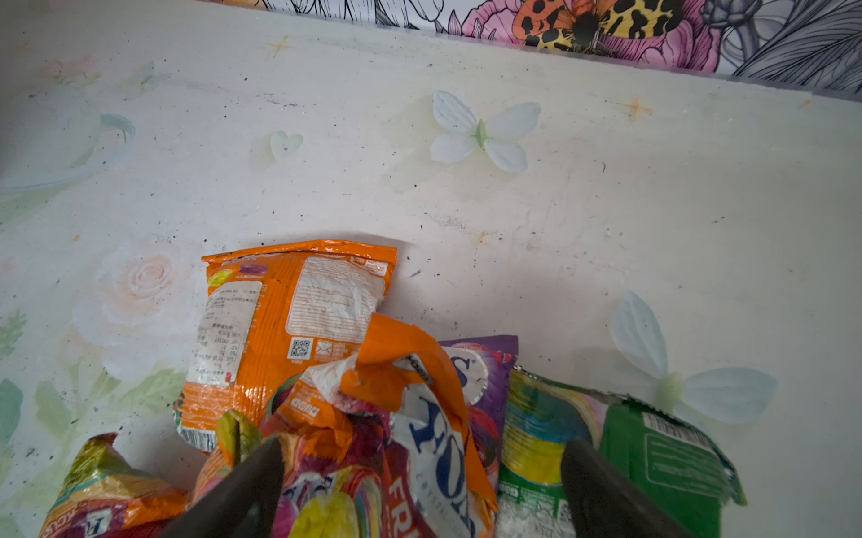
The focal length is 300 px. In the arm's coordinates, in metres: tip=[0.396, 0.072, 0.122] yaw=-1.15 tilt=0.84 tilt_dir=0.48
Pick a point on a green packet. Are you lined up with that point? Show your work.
Green packet: pixel (660, 451)
Going straight down, the gripper lands at: (422, 451)
Error right in the picture ~ 0.105 m
Error up in the picture ~ -0.004 m
Picture right, in the arm's axes = (cos(yaw), sin(yaw)) = (cos(-1.15), sin(-1.15)) = (0.408, -0.913)
Picture up, in the arm's axes = (-sin(yaw), cos(yaw)) = (0.913, 0.408)
Move = error right * picture right + error up * picture up = 0.105 * (0.408, -0.913) + (-0.004) * (0.913, 0.408) = (0.039, -0.097) m
Target = tip + move = (0.396, 0.072) + (0.039, -0.097) = (0.435, -0.025) m
Length of the move = sqrt(0.039**2 + (-0.097)**2) = 0.105 m
Lined up (within 0.02 m)? 0.105 >= 0.02, so no
